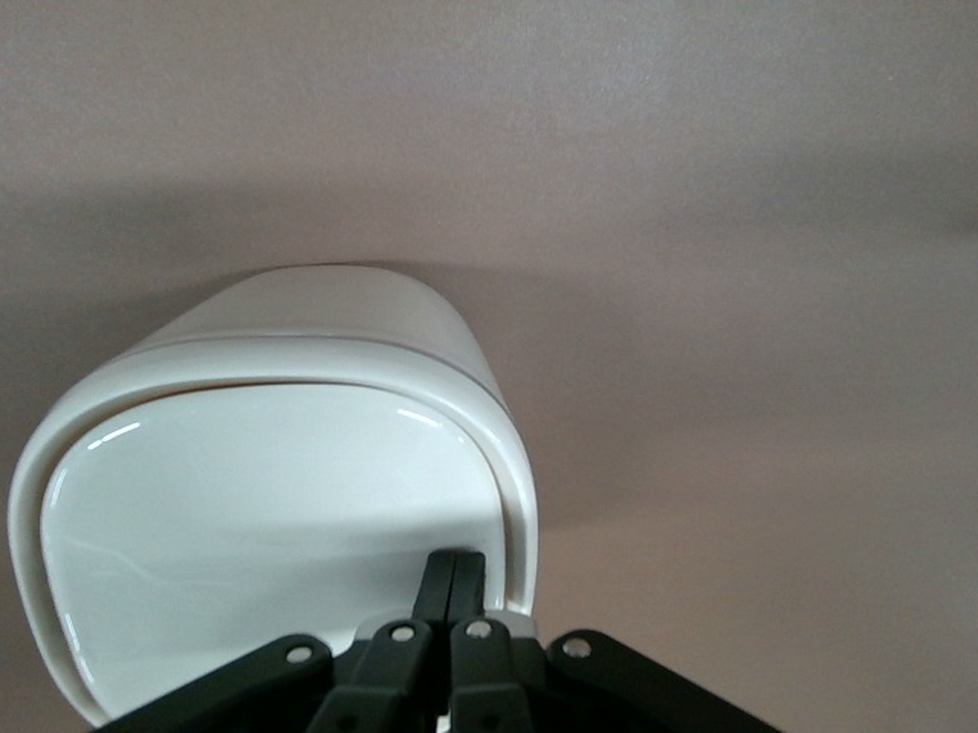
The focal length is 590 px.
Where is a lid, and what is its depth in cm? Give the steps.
Location: (219, 519)
Edges: (49, 582), (485, 458)
Span in the image = √((485 - 49)² + (582 - 458)²) = 453 px
True span ≈ 11.2 cm
Distance from the camera = focal length × true span / span in the image = 590 × 11.2 / 453 = 14.6 cm
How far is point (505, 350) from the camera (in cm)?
27.5
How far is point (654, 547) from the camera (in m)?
0.328
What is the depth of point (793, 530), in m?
0.336
